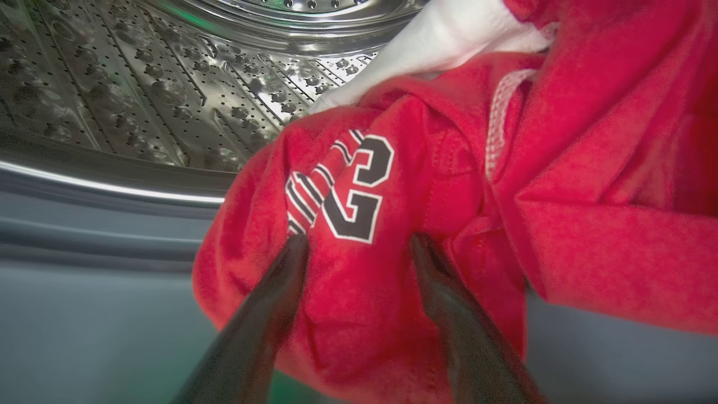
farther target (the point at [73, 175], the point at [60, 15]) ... the point at [60, 15]
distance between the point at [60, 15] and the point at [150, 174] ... 24.4 cm
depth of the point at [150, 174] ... 13.2 cm
